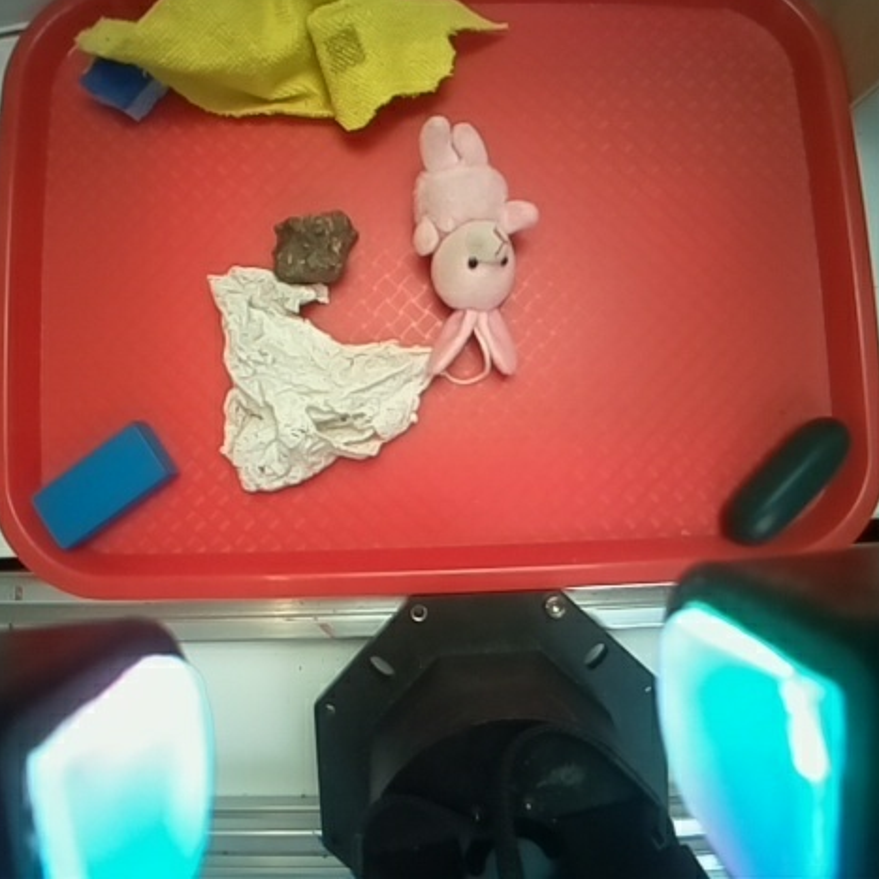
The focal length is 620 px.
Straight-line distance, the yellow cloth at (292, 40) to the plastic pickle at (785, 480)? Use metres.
0.302
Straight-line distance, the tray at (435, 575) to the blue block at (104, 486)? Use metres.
0.158
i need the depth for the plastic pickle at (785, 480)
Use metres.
0.280
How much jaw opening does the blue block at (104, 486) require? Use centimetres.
3.2
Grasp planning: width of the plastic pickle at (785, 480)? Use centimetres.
2.8
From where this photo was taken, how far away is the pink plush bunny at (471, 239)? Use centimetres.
26.3
